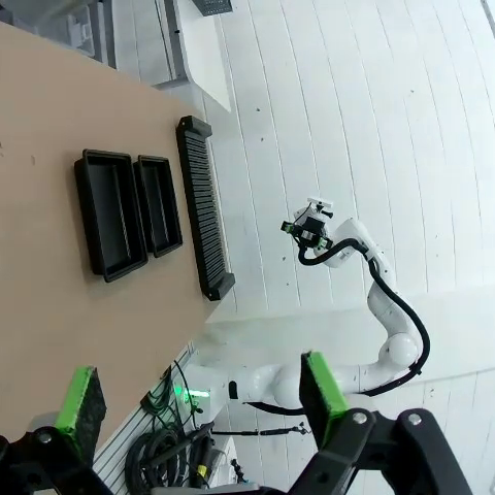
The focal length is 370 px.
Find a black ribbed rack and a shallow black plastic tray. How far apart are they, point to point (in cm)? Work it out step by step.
Black ribbed rack: at (193, 131), depth: about 93.2 cm
Shallow black plastic tray: at (103, 172), depth: about 57.2 cm
Gap across the image: about 22.4 cm
Depth gap = 93.2 - 57.2 = 36.0 cm
Straight-line distance = sqrt(gap across the image^2 + depth gap^2) = sqrt(22.4^2 + 36.0^2) = 42.4 cm
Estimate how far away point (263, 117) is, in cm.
201.8
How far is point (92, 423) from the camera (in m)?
0.118
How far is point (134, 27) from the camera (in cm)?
216.6
